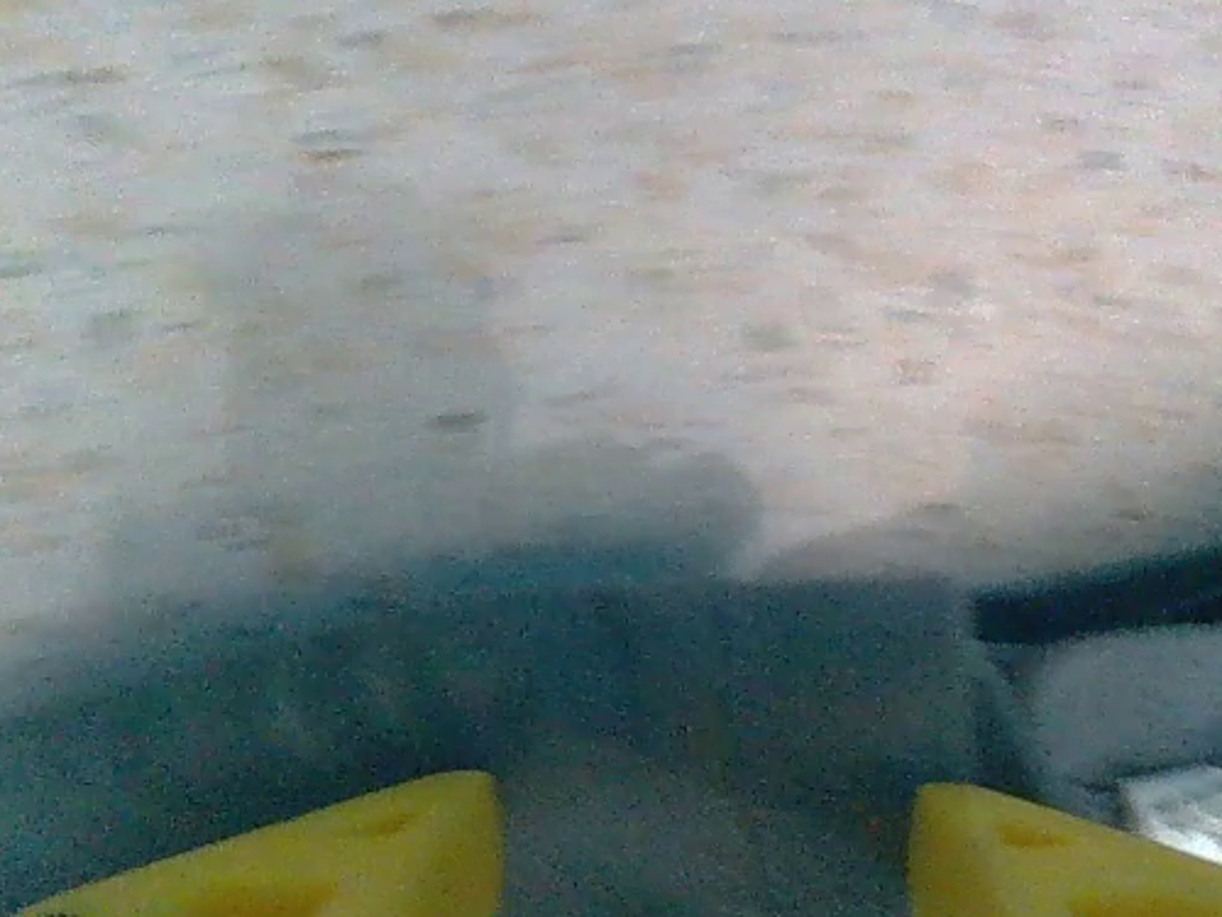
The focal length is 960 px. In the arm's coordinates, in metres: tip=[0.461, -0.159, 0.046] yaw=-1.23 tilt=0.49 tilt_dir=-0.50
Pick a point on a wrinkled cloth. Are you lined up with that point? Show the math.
Wrinkled cloth: at (707, 751)
Going straight down, the gripper lands at: (661, 775)
Offset right in the picture ≈ 0.005 m
Offset up in the picture ≈ 0.001 m
Picture right, in the arm's axes = (cos(yaw), sin(yaw)) = (cos(-1.23), sin(-1.23)) = (0.334, -0.942)
Picture up, in the arm's axes = (-sin(yaw), cos(yaw)) = (0.942, 0.334)
Move = offset right * picture right + offset up * picture up = 0.005 * (0.334, -0.942) + 0.001 * (0.942, 0.334) = (0.003, -0.004) m
Goal = tip + move = (0.461, -0.159) + (0.003, -0.004) = (0.464, -0.163) m
Distance to move = sqrt(0.003^2 + (-0.004)^2) = 0.005 m
Lined up (within 0.02 m)? 0.005 < 0.02, so yes
